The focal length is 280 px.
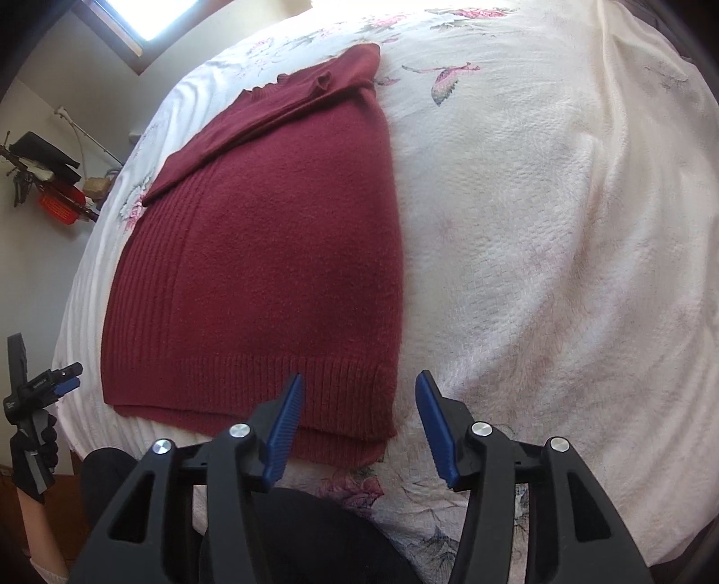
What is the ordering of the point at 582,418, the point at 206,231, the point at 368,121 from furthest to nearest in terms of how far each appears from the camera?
the point at 206,231 > the point at 368,121 > the point at 582,418

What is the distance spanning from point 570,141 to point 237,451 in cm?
29.3

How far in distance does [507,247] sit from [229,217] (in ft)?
0.855

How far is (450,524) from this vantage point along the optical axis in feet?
0.434

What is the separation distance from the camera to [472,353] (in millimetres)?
149

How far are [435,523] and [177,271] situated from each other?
33.8 centimetres

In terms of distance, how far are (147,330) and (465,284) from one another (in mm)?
342

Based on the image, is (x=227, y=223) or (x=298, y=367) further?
(x=227, y=223)

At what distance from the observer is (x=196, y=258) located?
252 mm

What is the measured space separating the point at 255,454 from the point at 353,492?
0.427ft

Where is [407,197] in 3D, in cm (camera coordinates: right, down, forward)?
(3.5, -8.1, 19.2)

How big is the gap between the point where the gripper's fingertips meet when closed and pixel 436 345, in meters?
0.056

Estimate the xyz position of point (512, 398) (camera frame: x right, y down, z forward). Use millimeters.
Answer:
(88, 53, 136)

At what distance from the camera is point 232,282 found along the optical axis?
0.747 feet

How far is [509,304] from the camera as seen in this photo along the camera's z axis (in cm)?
14.5

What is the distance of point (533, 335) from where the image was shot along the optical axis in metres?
0.136

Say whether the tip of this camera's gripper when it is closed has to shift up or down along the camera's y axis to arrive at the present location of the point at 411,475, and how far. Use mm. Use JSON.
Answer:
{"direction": "down", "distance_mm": 70}

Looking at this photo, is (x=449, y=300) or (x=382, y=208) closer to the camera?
(x=449, y=300)

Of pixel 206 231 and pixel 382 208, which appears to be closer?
pixel 382 208

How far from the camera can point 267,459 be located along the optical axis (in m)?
0.067

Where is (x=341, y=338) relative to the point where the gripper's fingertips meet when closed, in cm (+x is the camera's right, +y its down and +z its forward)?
(-1.3, -1.5, 5.1)

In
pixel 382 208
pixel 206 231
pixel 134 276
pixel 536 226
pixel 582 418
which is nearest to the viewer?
pixel 582 418

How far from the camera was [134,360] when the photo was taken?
260 mm

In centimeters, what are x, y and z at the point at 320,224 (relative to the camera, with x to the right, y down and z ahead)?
(-3.1, -6.3, 20.7)

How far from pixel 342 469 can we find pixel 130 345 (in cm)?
31.6

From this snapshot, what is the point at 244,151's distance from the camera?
0.313 metres

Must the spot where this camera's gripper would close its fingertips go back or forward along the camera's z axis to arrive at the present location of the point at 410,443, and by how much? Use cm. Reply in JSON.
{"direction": "forward", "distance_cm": 2.4}
